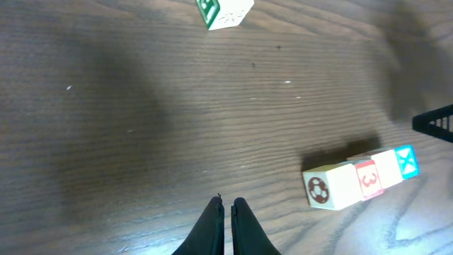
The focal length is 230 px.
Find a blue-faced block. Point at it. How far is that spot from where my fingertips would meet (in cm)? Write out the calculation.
Where the fingertips would meet: at (225, 209), depth ≈ 9.5 cm
Blue-faced block: at (405, 151), depth ≈ 22.1 cm
Ahead = object depth - fingertip depth = 22.1 - 9.5 = 12.6 cm
Right of the fingertips ≈ 17.3 cm
Down from the fingertips ≈ -1.1 cm
Distance = sqrt(ahead^2 + right^2 + down^2) = sqrt(12.6^2 + 17.3^2 + (-1.1)^2) = 21.4 cm
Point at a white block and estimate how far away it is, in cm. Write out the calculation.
Pixel: (333, 186)
Opposite edges: (307, 194), (358, 180)
Apparent size = sqrt((358 - 307)^2 + (194 - 180)^2) = 53 px
Physical size ≈ 4.2 cm
Depth = focal length * physical size / apparent size = 230 * 4.2 / 53 = 18.2 cm
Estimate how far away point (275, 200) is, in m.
0.19
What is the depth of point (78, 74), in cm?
14.5
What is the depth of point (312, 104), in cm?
22.5
